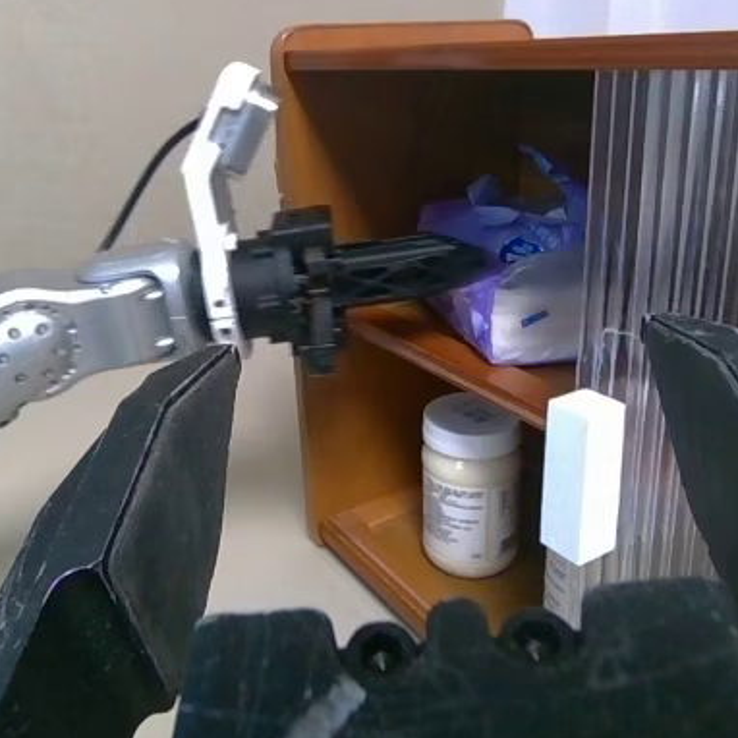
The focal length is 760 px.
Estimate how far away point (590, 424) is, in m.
0.248
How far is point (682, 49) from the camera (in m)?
0.214
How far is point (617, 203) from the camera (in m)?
0.252
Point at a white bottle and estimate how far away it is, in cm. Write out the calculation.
Pixel: (468, 456)
Endpoints: (424, 484), (516, 484)
Apparent size = 516 − 424 = 92 px
Real size ≈ 4.9 cm
Distance = focal length × real size / apparent size = 760 × 4.9 / 92 = 40.5 cm
